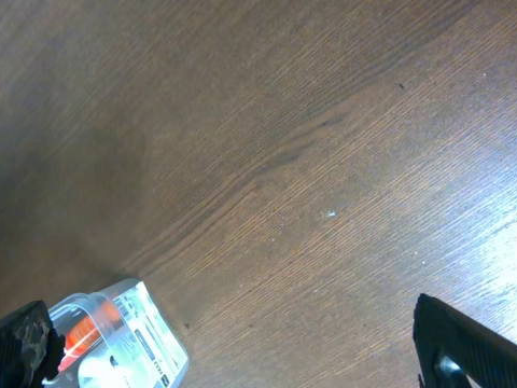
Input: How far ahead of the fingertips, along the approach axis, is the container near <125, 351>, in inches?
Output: 5.3 inches
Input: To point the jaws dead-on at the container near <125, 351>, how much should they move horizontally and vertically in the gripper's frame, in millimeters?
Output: 78 millimeters left / 168 millimeters down
